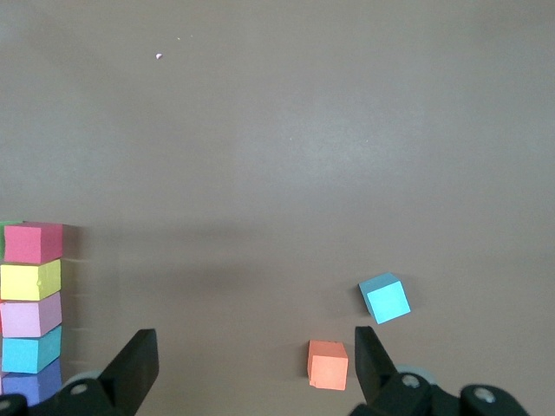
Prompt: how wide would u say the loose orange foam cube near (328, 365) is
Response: 7 centimetres

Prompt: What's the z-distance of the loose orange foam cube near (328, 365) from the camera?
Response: 58 centimetres

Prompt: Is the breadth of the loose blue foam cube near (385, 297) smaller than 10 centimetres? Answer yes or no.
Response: yes

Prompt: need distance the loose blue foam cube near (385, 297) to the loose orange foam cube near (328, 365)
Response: 15 centimetres

